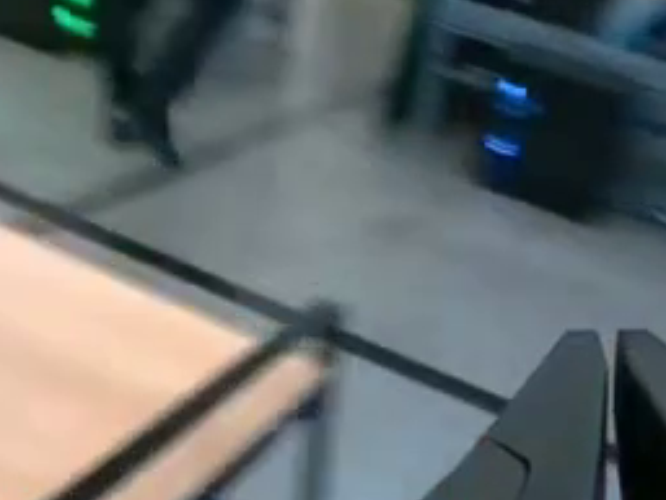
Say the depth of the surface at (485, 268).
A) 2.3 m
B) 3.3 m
A) 2.3 m
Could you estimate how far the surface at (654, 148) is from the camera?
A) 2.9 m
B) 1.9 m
A) 2.9 m
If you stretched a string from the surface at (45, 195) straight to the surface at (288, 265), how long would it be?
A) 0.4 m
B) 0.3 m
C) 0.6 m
C) 0.6 m
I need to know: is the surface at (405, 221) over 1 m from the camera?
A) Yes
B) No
A) Yes
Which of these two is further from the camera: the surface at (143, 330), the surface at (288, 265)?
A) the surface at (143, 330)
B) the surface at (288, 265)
B) the surface at (288, 265)
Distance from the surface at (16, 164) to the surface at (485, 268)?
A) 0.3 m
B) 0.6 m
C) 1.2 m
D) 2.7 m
C) 1.2 m
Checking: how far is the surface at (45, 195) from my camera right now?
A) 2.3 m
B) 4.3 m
A) 2.3 m
